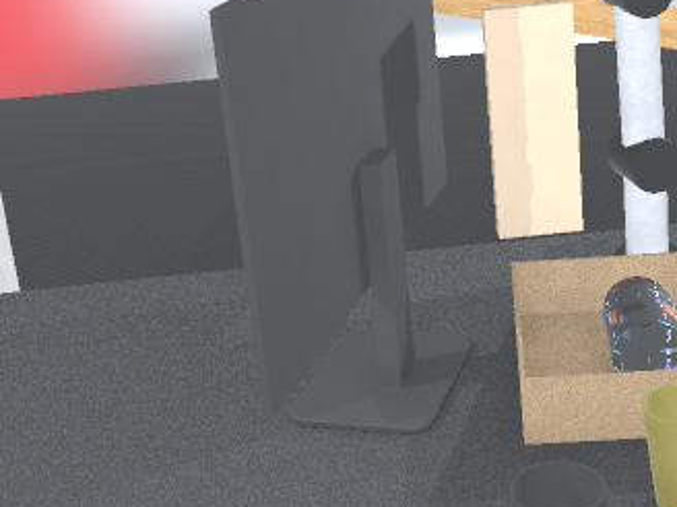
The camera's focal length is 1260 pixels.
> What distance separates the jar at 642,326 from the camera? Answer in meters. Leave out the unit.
1.36
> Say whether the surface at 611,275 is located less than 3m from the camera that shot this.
yes
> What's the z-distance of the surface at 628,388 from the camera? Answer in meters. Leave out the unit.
1.30
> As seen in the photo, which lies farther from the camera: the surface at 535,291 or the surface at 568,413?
surface at 535,291
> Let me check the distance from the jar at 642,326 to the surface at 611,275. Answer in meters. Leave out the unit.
0.21
